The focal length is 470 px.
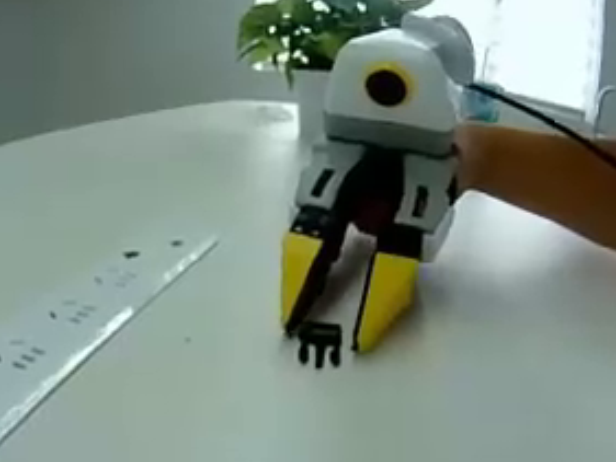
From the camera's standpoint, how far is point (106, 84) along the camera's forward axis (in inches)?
95.45

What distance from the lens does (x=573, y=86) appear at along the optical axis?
203.7 cm

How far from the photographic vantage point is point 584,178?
30.7cm

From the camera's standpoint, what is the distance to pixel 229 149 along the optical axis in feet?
2.25

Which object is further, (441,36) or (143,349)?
(441,36)

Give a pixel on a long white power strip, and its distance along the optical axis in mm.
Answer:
(9, 395), 153 mm

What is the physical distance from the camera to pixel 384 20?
0.79 metres

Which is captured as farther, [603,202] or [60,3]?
[60,3]

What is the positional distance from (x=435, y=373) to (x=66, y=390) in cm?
16.1

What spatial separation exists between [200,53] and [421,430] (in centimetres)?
243.4

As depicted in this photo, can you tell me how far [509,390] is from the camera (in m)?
0.19

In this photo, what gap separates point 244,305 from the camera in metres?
0.24

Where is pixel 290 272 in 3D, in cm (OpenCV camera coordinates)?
(-0.8, 2.0, 22.6)

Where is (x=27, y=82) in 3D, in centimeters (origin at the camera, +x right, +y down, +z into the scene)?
(-175.5, -102.1, 249.3)

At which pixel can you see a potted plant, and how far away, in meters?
[327,22], 0.790 meters

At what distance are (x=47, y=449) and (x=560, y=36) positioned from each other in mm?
2559

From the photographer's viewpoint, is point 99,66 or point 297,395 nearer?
point 297,395

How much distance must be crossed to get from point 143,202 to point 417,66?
10.95 inches

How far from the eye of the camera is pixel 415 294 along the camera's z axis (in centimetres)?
27.6
